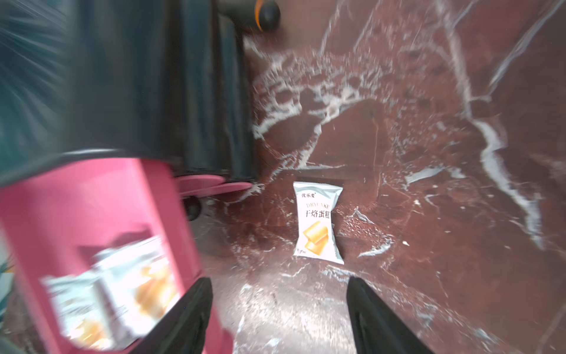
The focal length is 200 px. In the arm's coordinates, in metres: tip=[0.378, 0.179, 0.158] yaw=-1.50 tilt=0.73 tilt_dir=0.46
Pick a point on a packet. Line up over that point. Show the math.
Packet: at (317, 196)
Going straight down, the gripper lands at: (316, 250)
Gap right in the picture ≈ 0.004 m
Gap up in the picture ≈ 0.052 m
Picture right, in the arm's axes = (cos(yaw), sin(yaw)) = (cos(-1.50), sin(-1.50)) = (0.071, -0.997)
Picture up, in the arm's axes = (-sin(yaw), cos(yaw)) = (0.997, 0.071)
Move = gap right · picture right + gap up · picture up = 0.004 · (0.071, -0.997) + 0.052 · (0.997, 0.071) = (0.052, 0.000) m
Goal = tip + move = (0.378, 0.179) + (0.052, 0.000) = (0.430, 0.179) m
Distance to move = √(0.052² + 0.000²) = 0.052 m
Already lined up (within 0.02 m)? 0.052 ≥ 0.02, so no
